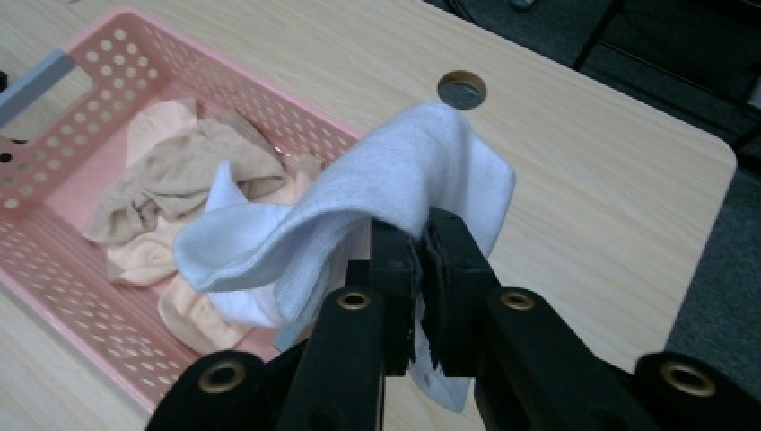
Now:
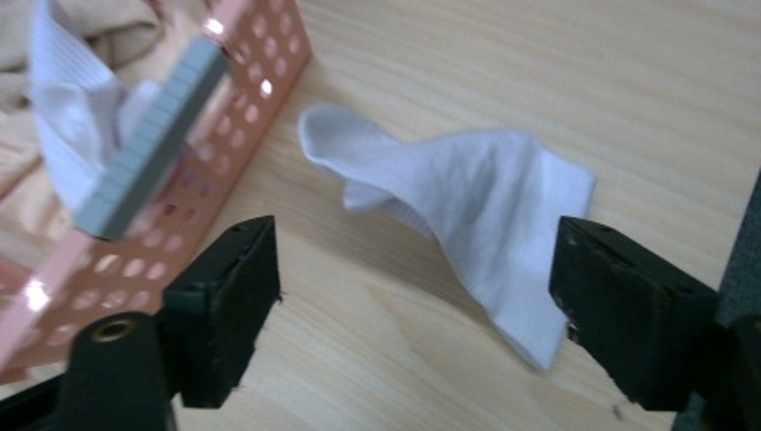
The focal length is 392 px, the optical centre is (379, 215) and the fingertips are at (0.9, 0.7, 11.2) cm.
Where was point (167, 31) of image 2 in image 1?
[289, 181]
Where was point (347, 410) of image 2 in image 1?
out of view
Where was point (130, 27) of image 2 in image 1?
[266, 178]
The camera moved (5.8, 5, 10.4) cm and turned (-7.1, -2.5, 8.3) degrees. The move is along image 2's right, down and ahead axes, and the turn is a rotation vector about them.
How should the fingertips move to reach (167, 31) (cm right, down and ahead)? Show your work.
In image 1: (289, 181)
Lens distortion: small
Without the rotation = (289, 181) rotated by (7.1, 2.5, -8.3) degrees = (298, 144)
Parallax in x = 298 − 167 = 131 px
Pixels from centre = 298 − 379 = -81 px
Depth = (focal length × move right − pixels from centre × move ahead) ÷ parallax = (392 × 5.8 − (-81) × 10.4) ÷ 131 = (2273.6 − (-842.4)) ÷ 131 = 3116 ÷ 131 = 23.8 cm
Right of the camera ≈ -13.1 cm
Down from the camera ≈ -11.2 cm
From the fingertips = (right, down, depth) − fingertips = (-13.1, -11.2, 23.8) − (0.9, 0.7, 11.2) = (-14.0, -11.9, 12.6) cm
Would closing now pinch that exact spot? no
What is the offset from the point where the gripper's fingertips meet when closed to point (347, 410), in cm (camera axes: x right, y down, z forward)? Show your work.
In image 1: out of view, so can't triangulate
Estimated depth ≈ 18.0 cm
Right of the camera = (x − centre x) × depth ÷ focal length = (347 − 379) × 18.0 ÷ 392 = -1.5 cm
Down from the camera = (y − centre y) × depth ÷ focal length = (410 − 215) × 18.0 ÷ 392 = 9.0 cm
From the fingertips = (right, down, depth) − fingertips = (-1.5, 9.0, 18.0) − (0.9, 0.7, 11.2) = (-2.4, 8.3, 6.8) cm
Would closing now pinch that exact spot? no
